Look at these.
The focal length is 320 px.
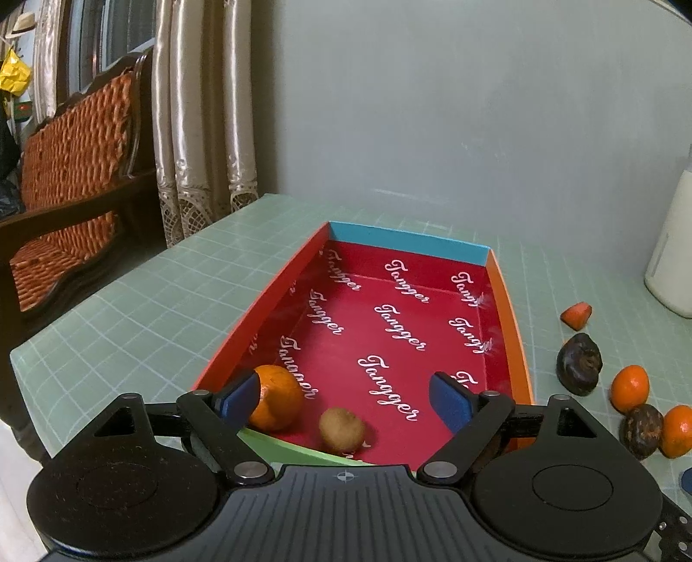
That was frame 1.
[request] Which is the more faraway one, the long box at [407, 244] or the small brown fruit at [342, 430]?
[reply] The long box.
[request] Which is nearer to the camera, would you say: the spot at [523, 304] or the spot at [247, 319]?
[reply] The spot at [247, 319].
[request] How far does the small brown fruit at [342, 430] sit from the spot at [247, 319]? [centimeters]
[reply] 8.7 centimetres.
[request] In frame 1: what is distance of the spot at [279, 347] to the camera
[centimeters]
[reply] 24.3 centimetres.
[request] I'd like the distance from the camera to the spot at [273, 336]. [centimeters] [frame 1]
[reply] 23.0 centimetres.
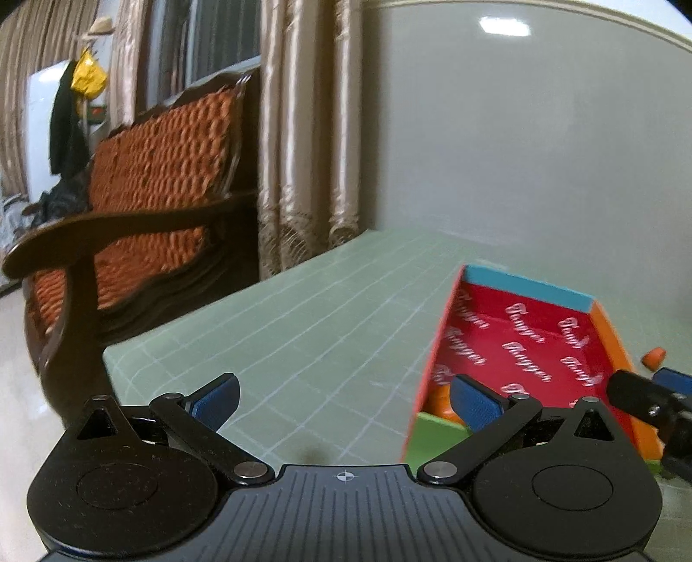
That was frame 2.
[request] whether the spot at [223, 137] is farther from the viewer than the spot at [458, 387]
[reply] Yep.
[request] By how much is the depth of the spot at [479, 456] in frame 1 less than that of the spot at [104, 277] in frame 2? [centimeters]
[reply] 68.2 centimetres.
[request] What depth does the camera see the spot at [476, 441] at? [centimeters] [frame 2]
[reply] 7.0 centimetres.
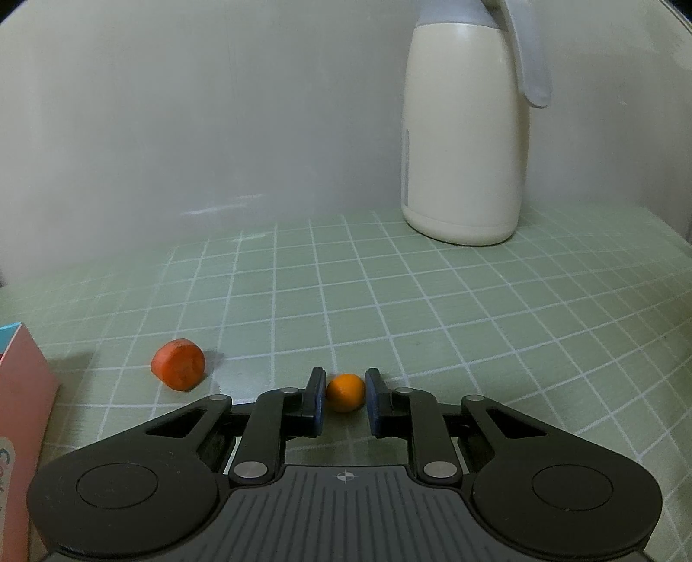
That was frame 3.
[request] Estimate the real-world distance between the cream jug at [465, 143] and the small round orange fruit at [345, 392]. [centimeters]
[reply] 22.2 centimetres.
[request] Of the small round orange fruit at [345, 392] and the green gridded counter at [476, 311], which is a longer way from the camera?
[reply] The green gridded counter.
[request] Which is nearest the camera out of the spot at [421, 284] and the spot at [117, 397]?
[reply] The spot at [117, 397].
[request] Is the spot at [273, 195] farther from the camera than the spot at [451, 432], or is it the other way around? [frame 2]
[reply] The spot at [273, 195].
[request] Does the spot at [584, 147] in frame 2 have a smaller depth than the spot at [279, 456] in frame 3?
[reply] Nope.
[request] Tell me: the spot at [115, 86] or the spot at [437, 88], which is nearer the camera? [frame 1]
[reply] The spot at [437, 88].
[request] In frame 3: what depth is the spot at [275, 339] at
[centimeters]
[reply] 20.6 centimetres.
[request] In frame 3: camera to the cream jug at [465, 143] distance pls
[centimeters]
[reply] 23.7 centimetres.
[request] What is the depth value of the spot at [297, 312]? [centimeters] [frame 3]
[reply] 22.8 centimetres.
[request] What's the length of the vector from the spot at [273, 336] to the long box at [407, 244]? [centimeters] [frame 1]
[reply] 16.2 centimetres.
